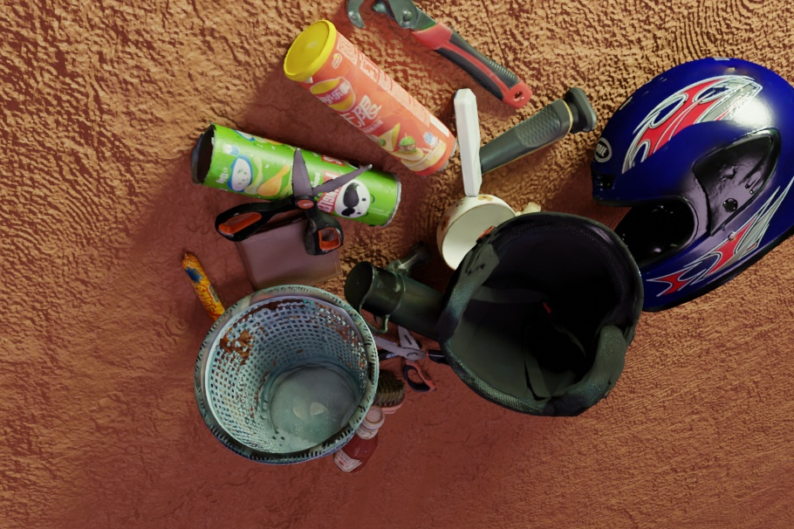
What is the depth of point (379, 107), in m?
0.866
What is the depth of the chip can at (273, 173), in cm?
92.9
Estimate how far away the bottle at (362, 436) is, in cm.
122.9
